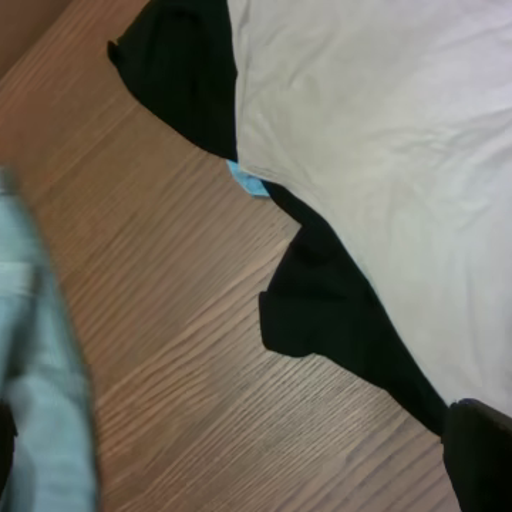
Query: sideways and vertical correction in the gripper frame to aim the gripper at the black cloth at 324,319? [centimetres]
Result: 7 to the right; 12 down
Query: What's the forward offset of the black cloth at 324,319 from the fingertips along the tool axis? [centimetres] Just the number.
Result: 22
